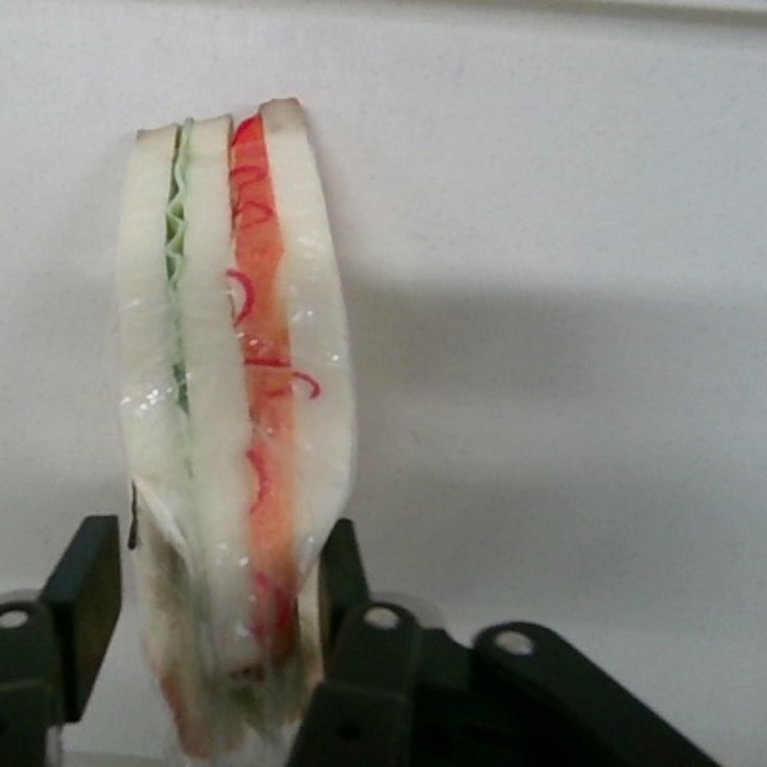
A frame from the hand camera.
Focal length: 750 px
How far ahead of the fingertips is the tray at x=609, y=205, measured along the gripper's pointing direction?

2.3 in or so.

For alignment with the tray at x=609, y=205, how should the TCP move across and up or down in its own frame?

It's 4.1 in right and 2.9 in up.

